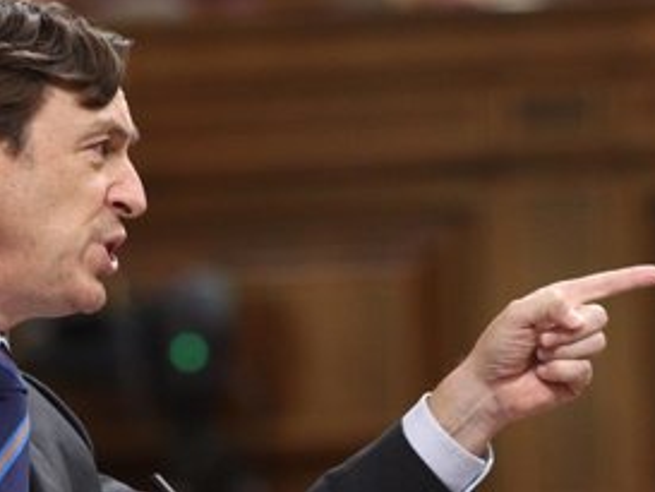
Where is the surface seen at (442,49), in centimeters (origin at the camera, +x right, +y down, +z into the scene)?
(23, -40, 1165)

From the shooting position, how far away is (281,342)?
11.5 metres

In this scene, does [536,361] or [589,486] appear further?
[589,486]

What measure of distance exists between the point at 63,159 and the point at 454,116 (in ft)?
22.3

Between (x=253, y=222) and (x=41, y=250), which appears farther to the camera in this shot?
(x=253, y=222)

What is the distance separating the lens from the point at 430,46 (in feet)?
38.3

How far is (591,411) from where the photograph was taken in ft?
36.9

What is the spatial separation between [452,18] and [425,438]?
6687mm

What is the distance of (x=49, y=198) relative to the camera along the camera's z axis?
15.8ft

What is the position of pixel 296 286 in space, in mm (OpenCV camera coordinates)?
(-63, 82, 11547)

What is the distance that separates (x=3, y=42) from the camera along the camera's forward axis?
4.80 m

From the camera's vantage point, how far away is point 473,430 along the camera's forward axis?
4948mm

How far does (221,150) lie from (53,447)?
6753 millimetres

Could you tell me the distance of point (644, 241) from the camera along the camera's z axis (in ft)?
37.4

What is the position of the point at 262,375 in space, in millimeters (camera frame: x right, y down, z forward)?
(-130, 259, 11434)

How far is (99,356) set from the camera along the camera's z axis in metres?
11.3

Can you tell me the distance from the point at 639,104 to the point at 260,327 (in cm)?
89

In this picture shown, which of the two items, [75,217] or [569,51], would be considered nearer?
[75,217]

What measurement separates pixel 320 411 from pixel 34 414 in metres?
6.34

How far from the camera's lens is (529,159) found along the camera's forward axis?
1150 centimetres

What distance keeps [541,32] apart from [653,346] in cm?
74
